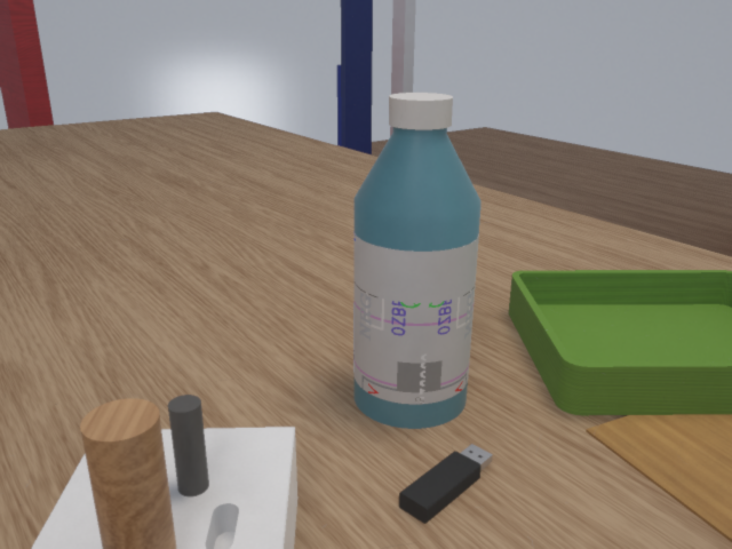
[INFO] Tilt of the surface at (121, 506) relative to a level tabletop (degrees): 90 degrees
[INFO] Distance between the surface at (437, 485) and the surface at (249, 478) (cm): 8.7 centimeters
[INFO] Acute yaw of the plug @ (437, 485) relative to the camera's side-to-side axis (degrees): 47 degrees
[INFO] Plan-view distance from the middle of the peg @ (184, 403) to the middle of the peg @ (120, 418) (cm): 3.8 centimeters
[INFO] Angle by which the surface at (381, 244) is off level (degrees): 89 degrees
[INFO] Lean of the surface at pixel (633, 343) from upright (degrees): 90 degrees
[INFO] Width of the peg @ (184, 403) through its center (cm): 1.1 centimeters
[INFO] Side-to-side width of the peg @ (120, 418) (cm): 2.1 centimeters
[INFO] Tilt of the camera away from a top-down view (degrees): 68 degrees
